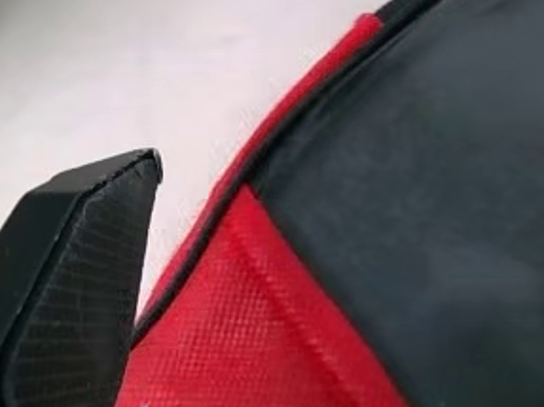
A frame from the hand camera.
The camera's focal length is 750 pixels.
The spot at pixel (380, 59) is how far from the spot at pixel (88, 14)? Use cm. Somewhere around 10.0cm.
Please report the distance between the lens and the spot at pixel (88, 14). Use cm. 23.1cm or so.
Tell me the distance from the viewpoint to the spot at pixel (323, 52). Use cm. Roughly 20.2cm from the viewpoint.
